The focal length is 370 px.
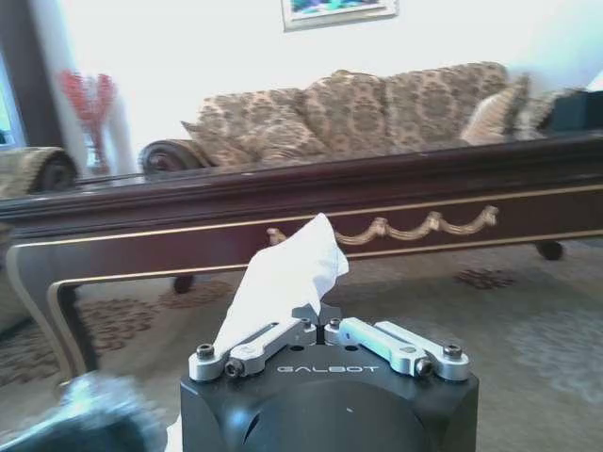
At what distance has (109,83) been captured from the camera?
2688 millimetres

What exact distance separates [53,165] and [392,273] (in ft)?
4.837

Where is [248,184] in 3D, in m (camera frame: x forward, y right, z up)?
(0.722, -0.095, 0.087)

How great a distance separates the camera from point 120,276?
31.76 inches

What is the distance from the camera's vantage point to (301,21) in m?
2.574

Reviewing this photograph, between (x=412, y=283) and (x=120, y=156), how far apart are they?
8.151 ft

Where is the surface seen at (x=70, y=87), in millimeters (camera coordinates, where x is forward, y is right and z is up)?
(2535, -1573, 982)

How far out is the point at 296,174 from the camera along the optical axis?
70.9 cm

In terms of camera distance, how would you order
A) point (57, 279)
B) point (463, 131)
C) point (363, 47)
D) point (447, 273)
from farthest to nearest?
point (363, 47) > point (463, 131) > point (447, 273) > point (57, 279)

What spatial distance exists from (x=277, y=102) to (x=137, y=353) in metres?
1.814

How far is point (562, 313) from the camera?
1.040m

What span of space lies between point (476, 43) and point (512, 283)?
78.43 inches

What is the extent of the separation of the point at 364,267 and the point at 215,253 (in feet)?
3.139

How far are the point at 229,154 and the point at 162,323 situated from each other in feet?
3.505

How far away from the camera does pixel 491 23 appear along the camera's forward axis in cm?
248.9

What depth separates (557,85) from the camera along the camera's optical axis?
8.267 feet

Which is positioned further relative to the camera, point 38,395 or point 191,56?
point 191,56

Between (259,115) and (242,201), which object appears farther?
(259,115)

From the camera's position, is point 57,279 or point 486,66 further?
point 486,66

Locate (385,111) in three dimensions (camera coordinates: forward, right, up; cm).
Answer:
(238.6, 57.5, 75.9)

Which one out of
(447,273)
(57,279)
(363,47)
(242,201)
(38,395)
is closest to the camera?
(242,201)

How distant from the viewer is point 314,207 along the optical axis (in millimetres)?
746

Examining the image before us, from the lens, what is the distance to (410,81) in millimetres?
2347
